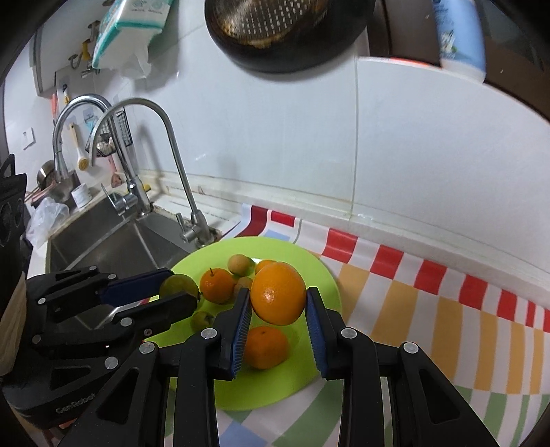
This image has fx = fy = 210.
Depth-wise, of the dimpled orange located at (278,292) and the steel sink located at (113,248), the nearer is the dimpled orange.
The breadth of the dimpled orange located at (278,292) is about 3.1cm.
